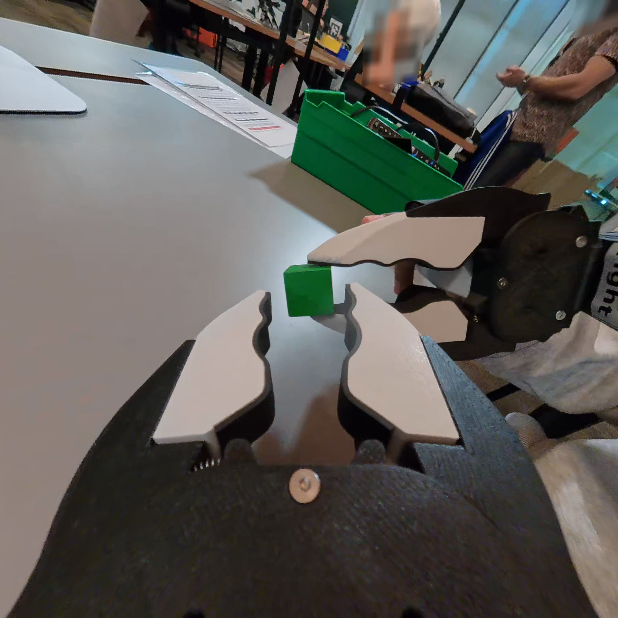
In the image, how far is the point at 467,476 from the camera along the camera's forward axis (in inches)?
2.16

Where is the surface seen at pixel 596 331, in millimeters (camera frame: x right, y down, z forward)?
(268, 21, 242)

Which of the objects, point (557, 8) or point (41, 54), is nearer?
point (41, 54)

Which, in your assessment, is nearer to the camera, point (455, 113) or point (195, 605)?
point (195, 605)

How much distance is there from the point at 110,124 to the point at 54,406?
34.4 centimetres

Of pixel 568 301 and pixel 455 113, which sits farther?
pixel 455 113

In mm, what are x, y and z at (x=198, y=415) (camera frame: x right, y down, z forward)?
(-28, 27, 67)

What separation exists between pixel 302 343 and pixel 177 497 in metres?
0.168

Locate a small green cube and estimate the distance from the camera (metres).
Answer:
(307, 292), 0.140 metres

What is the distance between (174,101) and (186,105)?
0.065 ft

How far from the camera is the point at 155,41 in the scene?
1823 millimetres

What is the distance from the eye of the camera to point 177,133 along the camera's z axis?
36.6 cm

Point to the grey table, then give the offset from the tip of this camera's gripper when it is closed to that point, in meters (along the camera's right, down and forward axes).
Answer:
(133, 207), offset (-0.161, -0.085, 0.097)

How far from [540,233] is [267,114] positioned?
64.9cm

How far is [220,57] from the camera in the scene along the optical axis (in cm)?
286.1

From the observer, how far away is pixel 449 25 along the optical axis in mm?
2211

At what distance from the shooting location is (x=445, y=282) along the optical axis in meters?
0.172

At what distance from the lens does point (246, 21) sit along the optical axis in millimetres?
1845

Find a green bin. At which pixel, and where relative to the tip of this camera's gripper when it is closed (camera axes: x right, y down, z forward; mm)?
(351, 161), offset (69, -228, 273)

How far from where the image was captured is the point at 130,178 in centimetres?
26.3
